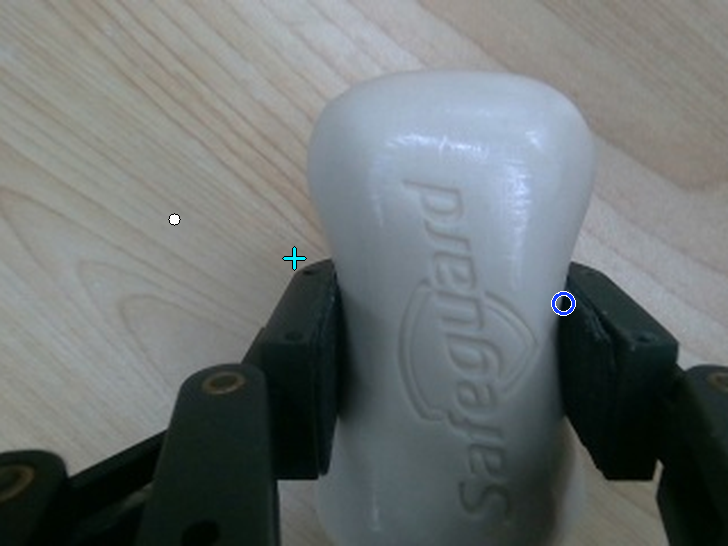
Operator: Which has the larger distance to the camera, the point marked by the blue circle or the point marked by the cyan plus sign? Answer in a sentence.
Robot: The point marked by the cyan plus sign is more distant.
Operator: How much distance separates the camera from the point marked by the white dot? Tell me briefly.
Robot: About 13.7cm from the camera.
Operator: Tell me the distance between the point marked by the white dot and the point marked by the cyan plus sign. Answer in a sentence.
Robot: That's roughly 3.4cm.
